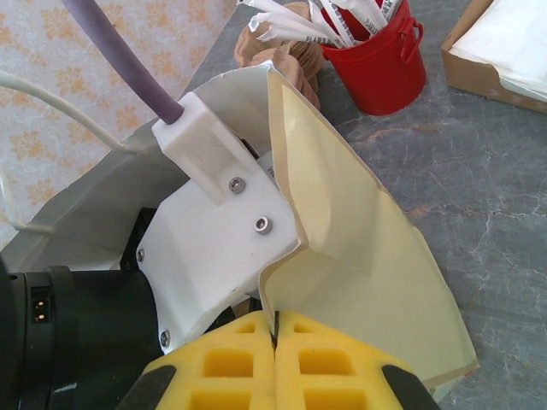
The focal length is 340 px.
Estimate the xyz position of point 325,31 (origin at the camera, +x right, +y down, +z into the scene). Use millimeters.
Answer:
(48, -172, 333)

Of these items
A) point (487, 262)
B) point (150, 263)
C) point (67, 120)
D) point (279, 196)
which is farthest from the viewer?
point (67, 120)

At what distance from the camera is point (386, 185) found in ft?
1.221

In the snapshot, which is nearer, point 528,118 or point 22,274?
point 22,274

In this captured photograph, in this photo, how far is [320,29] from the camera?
333mm

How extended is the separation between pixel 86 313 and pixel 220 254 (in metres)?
0.050

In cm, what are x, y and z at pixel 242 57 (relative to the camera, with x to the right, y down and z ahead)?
(-4.5, -18.7, 43.1)

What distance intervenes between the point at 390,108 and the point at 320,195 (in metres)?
0.335

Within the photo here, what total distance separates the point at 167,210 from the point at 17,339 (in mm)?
58

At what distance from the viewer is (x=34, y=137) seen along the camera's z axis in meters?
0.610

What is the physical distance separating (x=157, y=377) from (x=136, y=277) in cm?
7.9

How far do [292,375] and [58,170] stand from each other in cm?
74.4

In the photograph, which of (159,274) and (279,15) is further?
(279,15)

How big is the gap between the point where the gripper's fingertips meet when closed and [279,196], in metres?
0.039

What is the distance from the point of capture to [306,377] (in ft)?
0.199

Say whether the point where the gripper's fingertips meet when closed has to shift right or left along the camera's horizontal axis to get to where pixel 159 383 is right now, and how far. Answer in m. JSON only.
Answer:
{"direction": "left", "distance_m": 0.021}

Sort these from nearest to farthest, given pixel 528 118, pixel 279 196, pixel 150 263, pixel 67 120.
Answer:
1. pixel 279 196
2. pixel 150 263
3. pixel 528 118
4. pixel 67 120

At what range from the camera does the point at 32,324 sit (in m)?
0.100

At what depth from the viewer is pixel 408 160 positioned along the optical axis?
371mm

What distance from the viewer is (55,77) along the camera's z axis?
1.971 ft

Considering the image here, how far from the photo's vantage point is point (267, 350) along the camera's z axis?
2.75 inches

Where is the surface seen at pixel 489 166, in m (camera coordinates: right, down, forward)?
(0.207, -0.035, 0.323)

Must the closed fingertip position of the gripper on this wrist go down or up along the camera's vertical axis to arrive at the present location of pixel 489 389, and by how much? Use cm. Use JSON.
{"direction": "down", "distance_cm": 11.3}

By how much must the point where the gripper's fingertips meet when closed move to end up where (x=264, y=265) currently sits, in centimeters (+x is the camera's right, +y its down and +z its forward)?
(-0.4, -1.7, 0.5)

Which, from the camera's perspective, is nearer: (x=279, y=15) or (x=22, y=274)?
(x=22, y=274)

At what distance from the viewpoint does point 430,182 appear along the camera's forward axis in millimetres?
348

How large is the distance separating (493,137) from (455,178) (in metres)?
0.055
